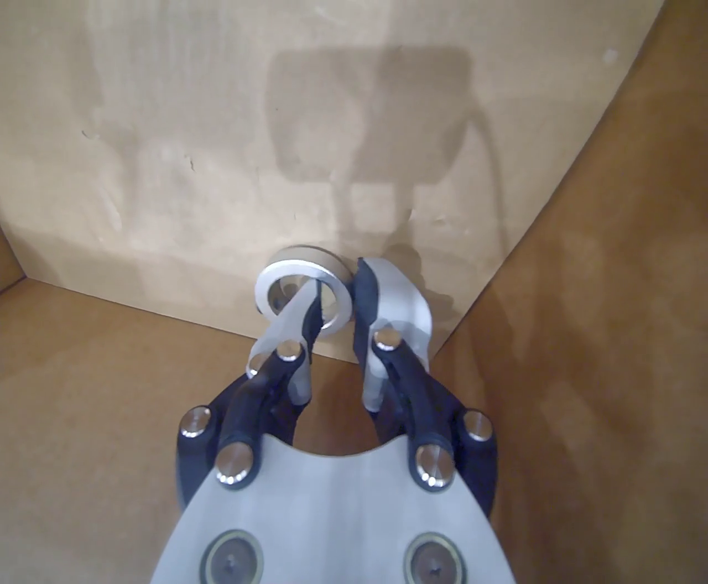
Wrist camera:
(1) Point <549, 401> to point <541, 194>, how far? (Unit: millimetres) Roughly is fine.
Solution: 75 mm
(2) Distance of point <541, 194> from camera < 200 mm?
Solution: yes
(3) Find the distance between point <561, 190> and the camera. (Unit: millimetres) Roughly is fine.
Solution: 93 mm
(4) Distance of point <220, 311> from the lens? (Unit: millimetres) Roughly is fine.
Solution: 163 mm
